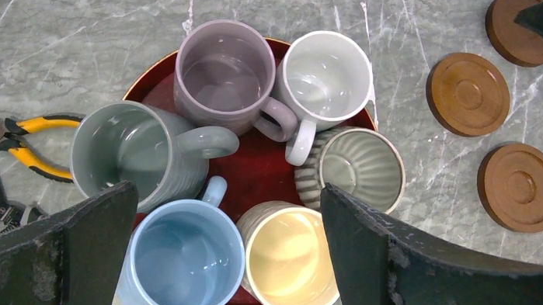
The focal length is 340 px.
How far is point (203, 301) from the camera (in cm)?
31.5
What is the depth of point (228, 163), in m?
0.374
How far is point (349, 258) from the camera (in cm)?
10.9
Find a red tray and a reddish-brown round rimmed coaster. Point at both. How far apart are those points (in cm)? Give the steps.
Red tray: pixel (256, 170), depth ≈ 37.6 cm
Reddish-brown round rimmed coaster: pixel (519, 179), depth ≈ 41.2 cm
Gap in the image plane ≈ 32.9 cm
Depth gap = 41.2 - 37.6 = 3.6 cm
Total distance = √(gap in the image plane² + depth gap²) = √(32.9² + 3.6²) = 33.1 cm
